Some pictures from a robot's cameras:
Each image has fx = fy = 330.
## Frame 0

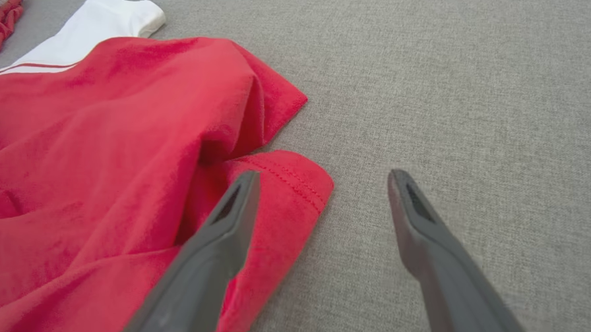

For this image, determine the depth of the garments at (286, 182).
5.7 inches
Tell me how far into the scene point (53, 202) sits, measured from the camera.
7.7 inches
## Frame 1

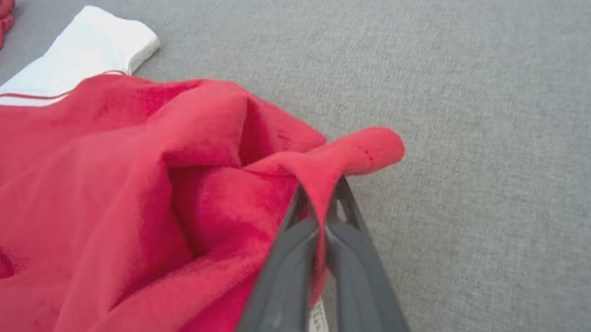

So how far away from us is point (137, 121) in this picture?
8.0 inches
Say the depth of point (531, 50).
6.9 inches
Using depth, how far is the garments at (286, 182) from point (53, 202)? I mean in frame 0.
5.5 inches
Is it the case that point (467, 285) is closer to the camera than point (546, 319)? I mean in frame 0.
yes
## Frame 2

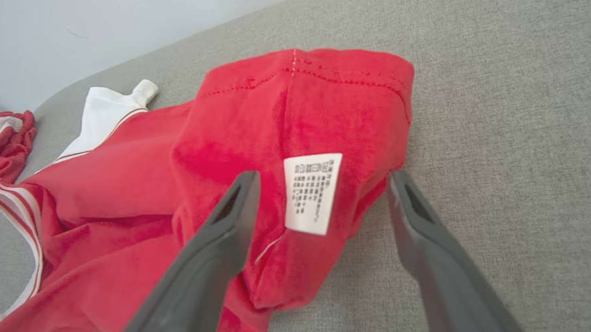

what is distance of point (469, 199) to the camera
5.9 inches
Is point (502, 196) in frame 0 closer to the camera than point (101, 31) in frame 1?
yes
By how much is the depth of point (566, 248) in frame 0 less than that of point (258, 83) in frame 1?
3.3 inches
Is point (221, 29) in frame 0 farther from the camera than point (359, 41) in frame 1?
yes
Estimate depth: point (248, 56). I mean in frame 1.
8.9 inches
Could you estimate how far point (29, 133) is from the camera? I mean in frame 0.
9.2 inches
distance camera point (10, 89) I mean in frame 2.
33.3 inches
